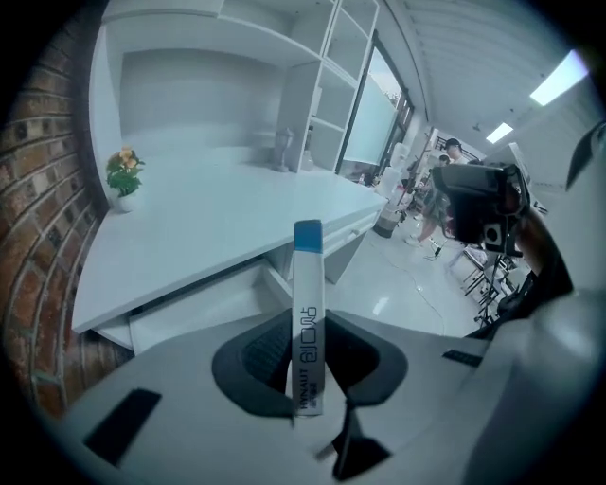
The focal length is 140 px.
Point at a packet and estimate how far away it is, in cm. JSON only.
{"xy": [308, 313], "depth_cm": 9.3}
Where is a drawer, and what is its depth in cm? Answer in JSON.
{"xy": [209, 302], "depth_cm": 28.4}
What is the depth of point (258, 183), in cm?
44.0
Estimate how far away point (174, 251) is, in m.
0.177
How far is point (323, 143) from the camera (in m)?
0.750
